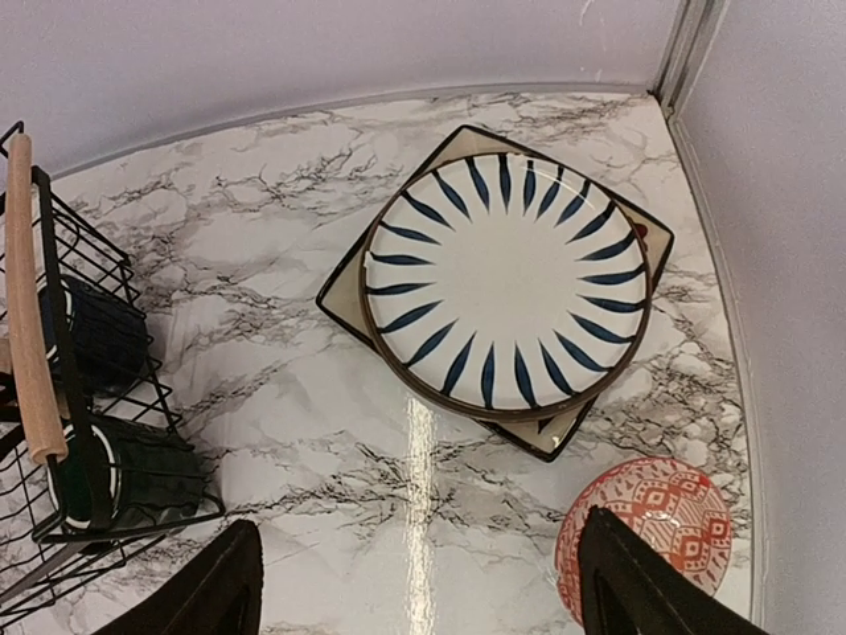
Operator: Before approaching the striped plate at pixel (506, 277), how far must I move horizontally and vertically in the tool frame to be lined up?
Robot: Right by 0.068 m / down by 0.028 m
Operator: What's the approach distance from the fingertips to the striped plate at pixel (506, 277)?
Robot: 0.236 m
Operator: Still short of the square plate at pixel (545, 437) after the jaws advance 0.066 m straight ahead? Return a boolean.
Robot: True
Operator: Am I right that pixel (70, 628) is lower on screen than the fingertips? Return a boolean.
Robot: True
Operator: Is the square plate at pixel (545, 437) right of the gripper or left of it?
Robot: Right
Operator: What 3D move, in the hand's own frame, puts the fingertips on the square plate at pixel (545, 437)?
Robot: Right by 0.089 m / down by 0.112 m / forward by 0.161 m
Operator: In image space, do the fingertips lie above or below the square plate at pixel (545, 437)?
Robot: Below
